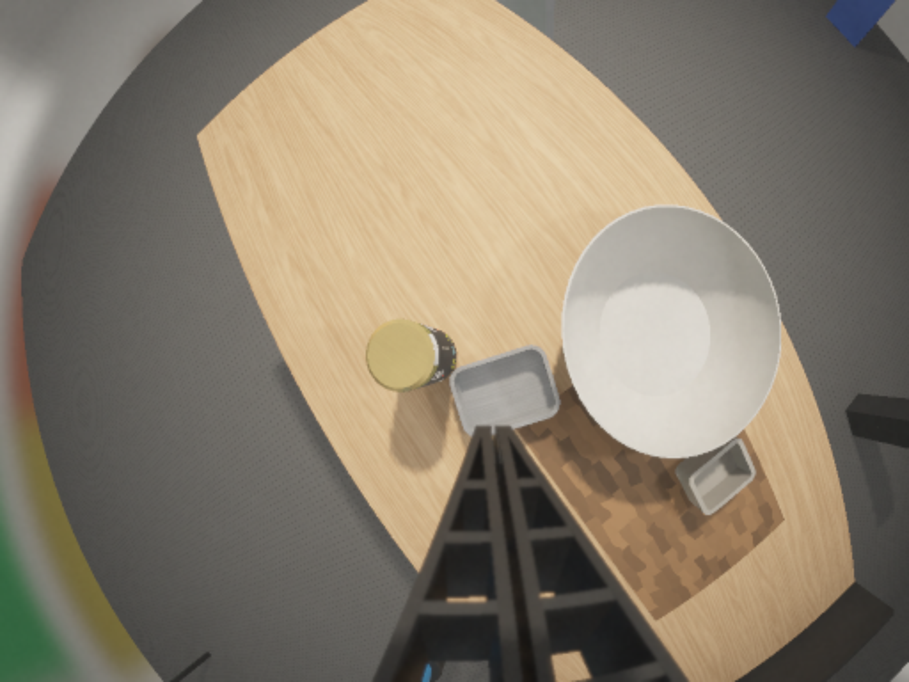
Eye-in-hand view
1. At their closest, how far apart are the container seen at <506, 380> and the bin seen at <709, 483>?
approximately 18 centimetres
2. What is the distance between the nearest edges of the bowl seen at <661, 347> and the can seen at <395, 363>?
approximately 11 centimetres
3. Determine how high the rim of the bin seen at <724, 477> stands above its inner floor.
approximately 4 centimetres
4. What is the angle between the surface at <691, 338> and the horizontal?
approximately 0 degrees
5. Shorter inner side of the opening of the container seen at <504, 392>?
approximately 7 centimetres
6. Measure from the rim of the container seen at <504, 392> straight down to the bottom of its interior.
approximately 3 centimetres
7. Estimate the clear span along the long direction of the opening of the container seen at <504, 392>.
approximately 10 centimetres
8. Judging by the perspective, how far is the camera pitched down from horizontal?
approximately 80 degrees
